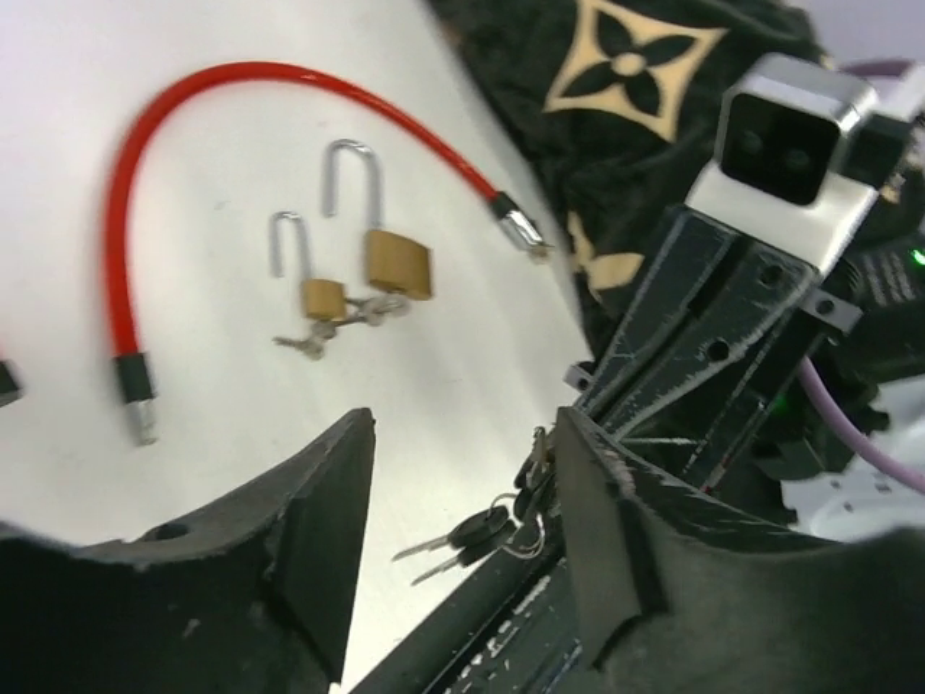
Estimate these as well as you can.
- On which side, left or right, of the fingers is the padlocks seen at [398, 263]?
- left
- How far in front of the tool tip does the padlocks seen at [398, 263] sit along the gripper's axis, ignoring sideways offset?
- 0.245 meters
